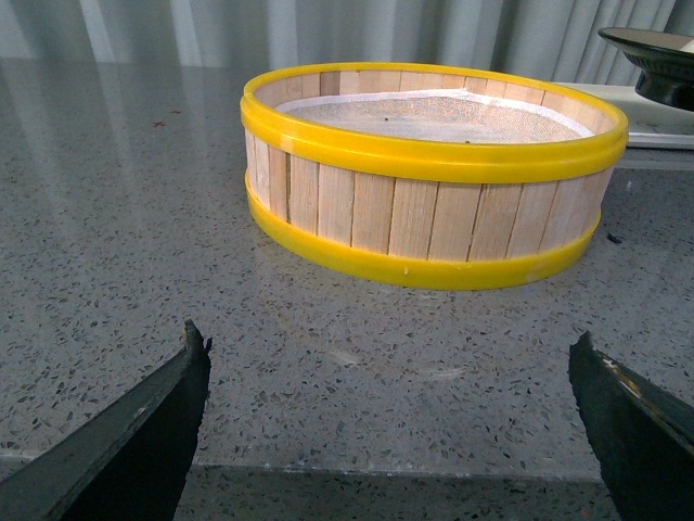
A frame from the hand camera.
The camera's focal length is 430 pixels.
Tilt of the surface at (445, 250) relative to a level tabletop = 88°
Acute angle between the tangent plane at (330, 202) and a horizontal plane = 89°
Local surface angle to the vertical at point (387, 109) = 61°
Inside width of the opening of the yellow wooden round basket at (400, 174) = 22 centimeters
